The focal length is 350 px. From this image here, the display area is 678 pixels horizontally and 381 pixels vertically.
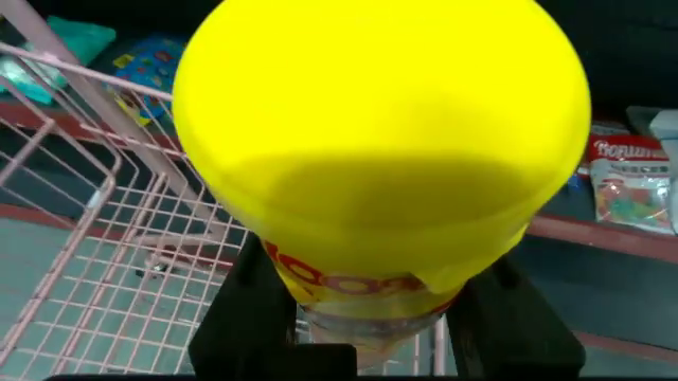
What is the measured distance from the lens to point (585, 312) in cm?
86.4

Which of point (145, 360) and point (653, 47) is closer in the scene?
point (653, 47)

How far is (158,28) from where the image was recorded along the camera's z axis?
0.685 metres

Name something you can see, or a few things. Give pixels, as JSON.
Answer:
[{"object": "lid", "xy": [382, 138]}]

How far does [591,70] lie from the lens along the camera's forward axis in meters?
0.634

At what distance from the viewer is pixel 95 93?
333 millimetres

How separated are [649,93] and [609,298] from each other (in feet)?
1.717

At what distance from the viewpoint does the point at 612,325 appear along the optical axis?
2.804 ft

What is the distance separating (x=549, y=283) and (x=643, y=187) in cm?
42.4

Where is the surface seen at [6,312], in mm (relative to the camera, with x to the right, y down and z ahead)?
(-830, 290, 848)

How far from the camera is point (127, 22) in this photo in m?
0.684

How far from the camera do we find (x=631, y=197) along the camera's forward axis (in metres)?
0.541

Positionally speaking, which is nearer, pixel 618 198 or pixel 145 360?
pixel 618 198

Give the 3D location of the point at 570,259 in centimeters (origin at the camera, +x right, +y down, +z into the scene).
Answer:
(61.8, 17.0, 91.4)

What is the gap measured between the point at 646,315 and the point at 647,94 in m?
0.572

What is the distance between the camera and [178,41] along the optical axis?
684 millimetres

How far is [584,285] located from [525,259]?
0.522 ft
